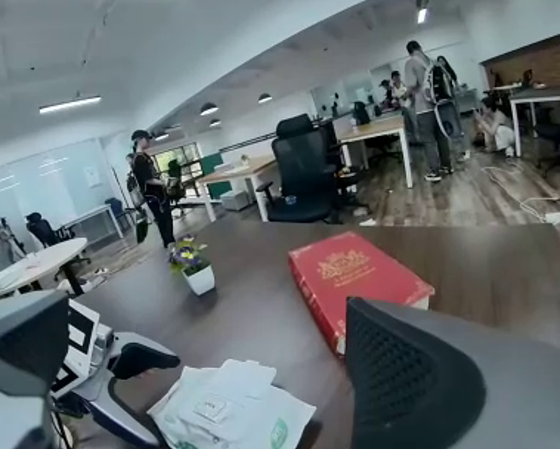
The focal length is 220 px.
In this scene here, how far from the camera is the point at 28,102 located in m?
2.302

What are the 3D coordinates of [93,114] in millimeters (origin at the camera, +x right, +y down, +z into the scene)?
(-4255, -2586, 3597)

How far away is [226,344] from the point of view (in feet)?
1.311

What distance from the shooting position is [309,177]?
196.6 cm

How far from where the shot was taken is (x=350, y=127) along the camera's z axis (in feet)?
10.652

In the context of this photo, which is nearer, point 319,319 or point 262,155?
point 319,319

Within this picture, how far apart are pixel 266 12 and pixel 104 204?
4.972 meters

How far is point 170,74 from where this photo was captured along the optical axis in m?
3.293

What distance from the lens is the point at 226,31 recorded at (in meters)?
2.490

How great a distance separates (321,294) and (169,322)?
34.7 cm

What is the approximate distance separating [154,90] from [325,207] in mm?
4429

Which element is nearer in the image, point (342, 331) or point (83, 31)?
point (342, 331)

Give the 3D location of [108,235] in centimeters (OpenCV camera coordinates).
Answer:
(-386.5, 38.4, 414.3)

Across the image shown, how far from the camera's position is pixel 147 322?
0.473 m

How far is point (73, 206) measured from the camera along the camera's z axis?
353.7 centimetres

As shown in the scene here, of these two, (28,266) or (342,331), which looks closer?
(342,331)

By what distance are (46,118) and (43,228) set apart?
290.8cm
